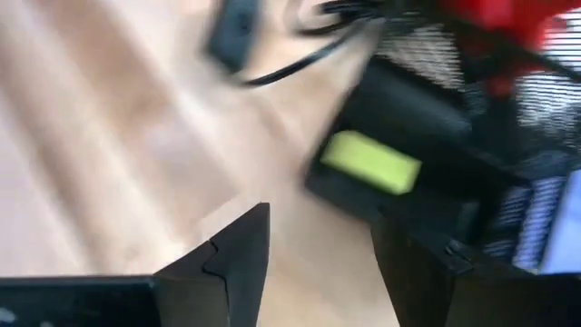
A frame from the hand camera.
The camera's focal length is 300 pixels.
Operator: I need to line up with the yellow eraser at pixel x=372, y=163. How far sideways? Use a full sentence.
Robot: The TCP must translate sideways to align with the yellow eraser at pixel x=372, y=163, by 3.3 centimetres to the right.
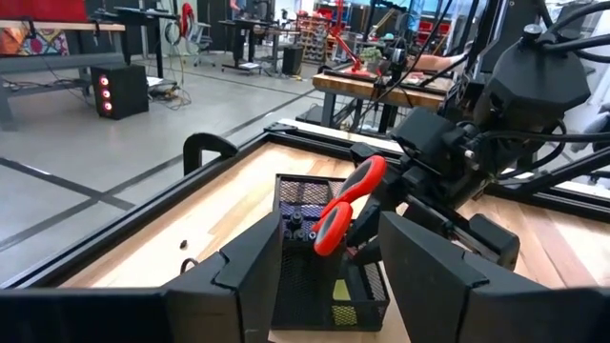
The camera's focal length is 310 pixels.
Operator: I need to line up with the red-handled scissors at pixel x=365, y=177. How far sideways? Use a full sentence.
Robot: The TCP must translate sideways to align with the red-handled scissors at pixel x=365, y=177, by 2.8 centimetres to the right.
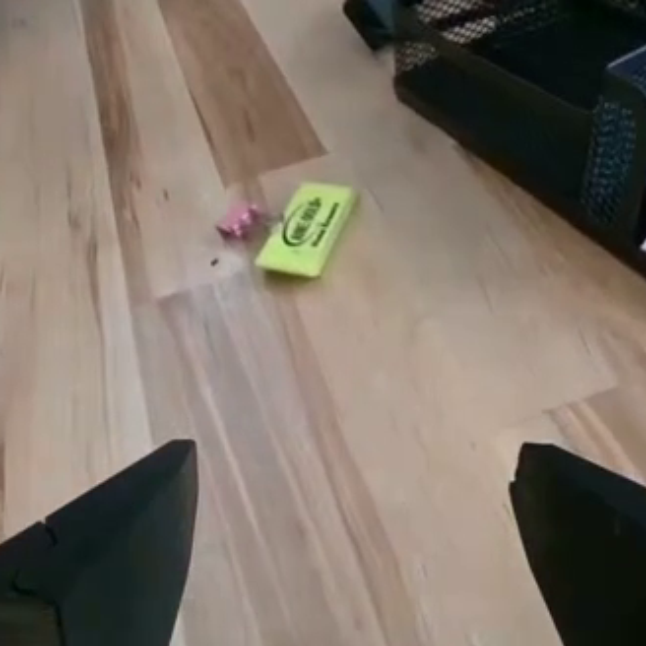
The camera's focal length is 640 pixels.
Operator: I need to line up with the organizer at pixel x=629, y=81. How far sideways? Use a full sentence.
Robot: The TCP must translate sideways to align with the organizer at pixel x=629, y=81, by 7.4 centimetres to the right.
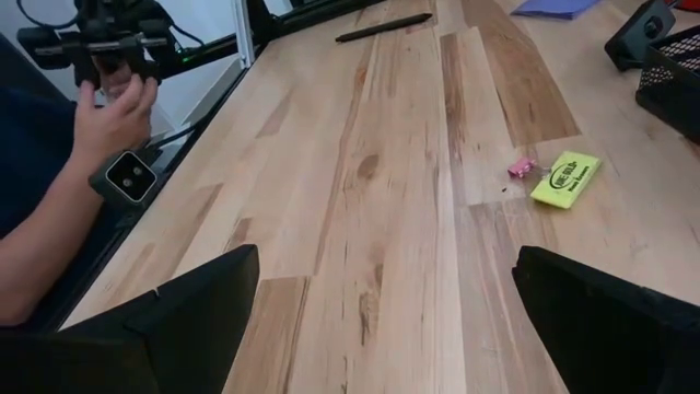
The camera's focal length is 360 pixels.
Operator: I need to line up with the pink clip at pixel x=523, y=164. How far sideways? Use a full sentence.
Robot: The TCP must translate sideways to align with the pink clip at pixel x=523, y=164, by 9.8 centimetres to the right.
